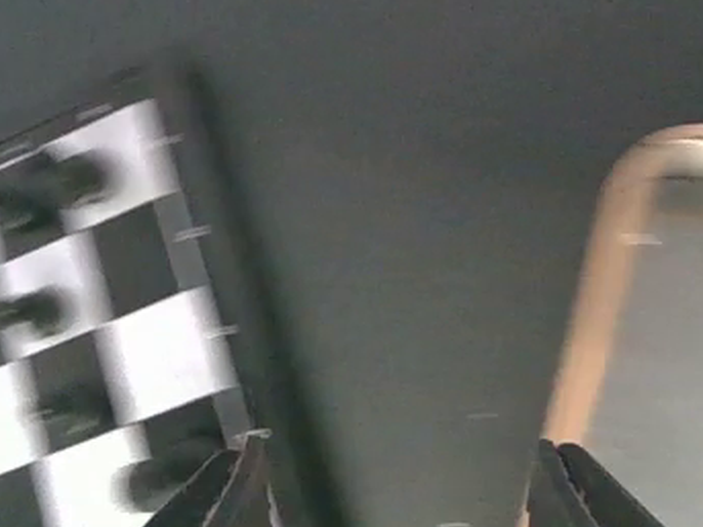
Relative to the camera, the surface at [156, 507] sits at a depth of 9.4 inches.
As the crow flies, the surface at [156, 507] to the surface at [179, 113] is 4.7 inches.
The surface at [300, 91] lies at a distance from the surface at [195, 210] of about 2.1 inches.
The depth of the surface at [179, 113] is 10.0 inches.
By my estimate, the surface at [195, 210] is 9.7 inches from the camera.
The distance from the camera to the surface at [310, 195] comes out to 10.1 inches.
In camera coordinates, the surface at [306, 23] has a depth of 10.4 inches.
The depth of the surface at [72, 261] is 10.1 inches.
